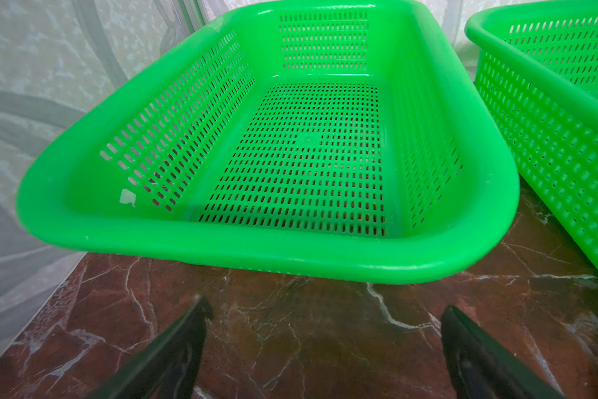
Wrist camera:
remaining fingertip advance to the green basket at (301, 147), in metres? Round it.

Approximately 0.21 m.

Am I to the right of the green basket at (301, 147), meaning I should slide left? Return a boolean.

True

